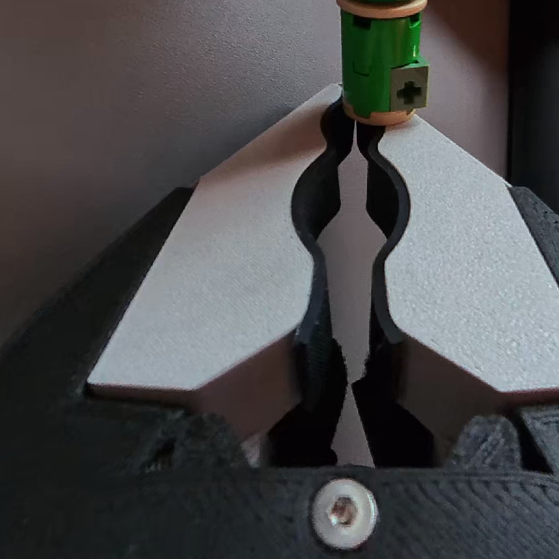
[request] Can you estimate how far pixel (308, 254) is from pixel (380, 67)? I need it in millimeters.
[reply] 40 mm.
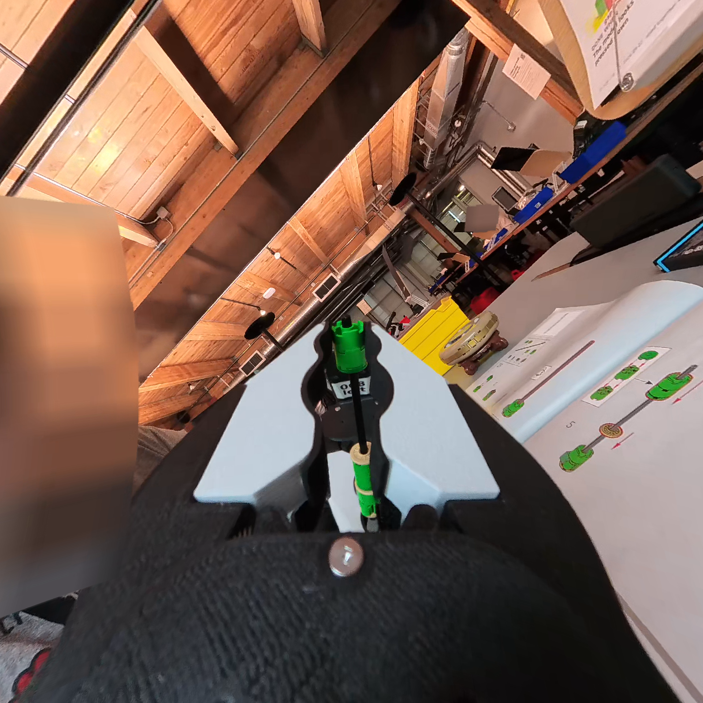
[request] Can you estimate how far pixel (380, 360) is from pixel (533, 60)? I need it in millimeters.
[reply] 3920 mm.
